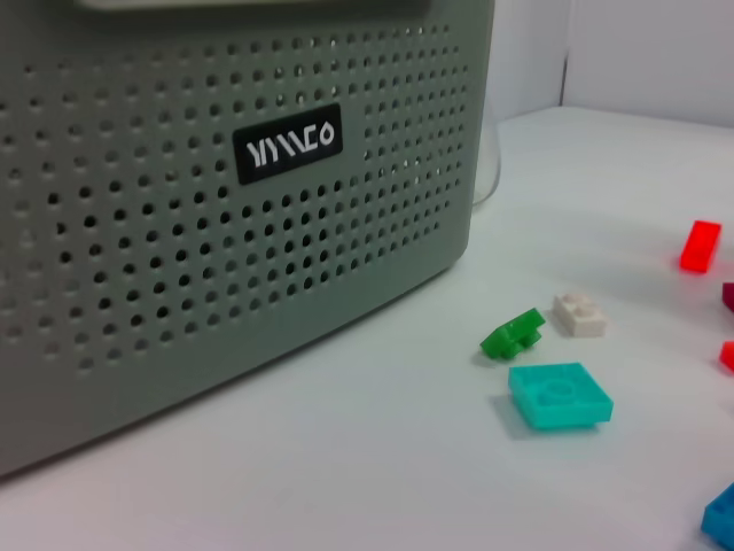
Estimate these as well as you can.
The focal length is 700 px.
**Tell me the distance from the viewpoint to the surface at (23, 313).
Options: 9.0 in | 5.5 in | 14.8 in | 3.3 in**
9.0 in

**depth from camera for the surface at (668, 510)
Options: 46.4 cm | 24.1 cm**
24.1 cm

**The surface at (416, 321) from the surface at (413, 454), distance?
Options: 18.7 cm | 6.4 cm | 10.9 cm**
10.9 cm

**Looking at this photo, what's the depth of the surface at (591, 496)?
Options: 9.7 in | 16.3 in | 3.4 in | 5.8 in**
9.7 in

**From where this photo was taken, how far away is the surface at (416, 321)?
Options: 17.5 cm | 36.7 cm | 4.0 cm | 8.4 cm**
36.7 cm

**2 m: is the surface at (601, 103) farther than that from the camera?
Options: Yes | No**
No

